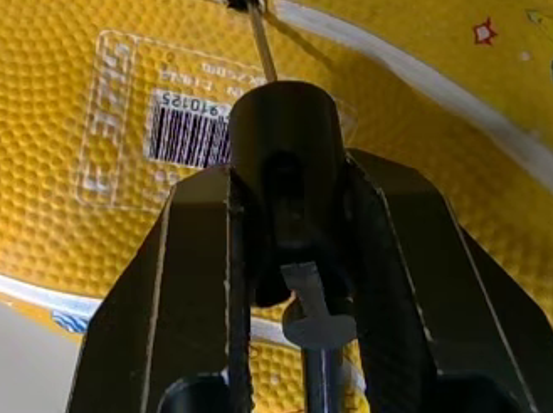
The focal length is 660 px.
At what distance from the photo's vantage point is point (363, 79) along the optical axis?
0.112m

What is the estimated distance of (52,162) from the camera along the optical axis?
0.386ft

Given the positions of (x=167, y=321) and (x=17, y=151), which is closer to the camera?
(x=167, y=321)

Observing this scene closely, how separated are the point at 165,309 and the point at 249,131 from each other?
1.55 inches

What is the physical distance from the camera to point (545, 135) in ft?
0.315

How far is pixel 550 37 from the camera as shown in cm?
9.1

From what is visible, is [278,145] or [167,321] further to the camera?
[278,145]

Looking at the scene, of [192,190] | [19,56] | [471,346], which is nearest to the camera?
[471,346]

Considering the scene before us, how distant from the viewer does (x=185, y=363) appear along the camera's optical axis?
0.206 feet

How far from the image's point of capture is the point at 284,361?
120 mm

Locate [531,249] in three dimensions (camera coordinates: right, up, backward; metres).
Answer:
(0.037, -0.006, -0.100)

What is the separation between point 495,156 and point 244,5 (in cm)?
4.9

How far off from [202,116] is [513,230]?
0.184ft

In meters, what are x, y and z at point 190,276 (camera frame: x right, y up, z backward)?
(-0.009, -0.007, -0.071)

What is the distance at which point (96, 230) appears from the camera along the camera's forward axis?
119 millimetres

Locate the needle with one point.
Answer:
(261, 44)

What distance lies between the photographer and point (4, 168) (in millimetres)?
116

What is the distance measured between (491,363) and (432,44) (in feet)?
0.181
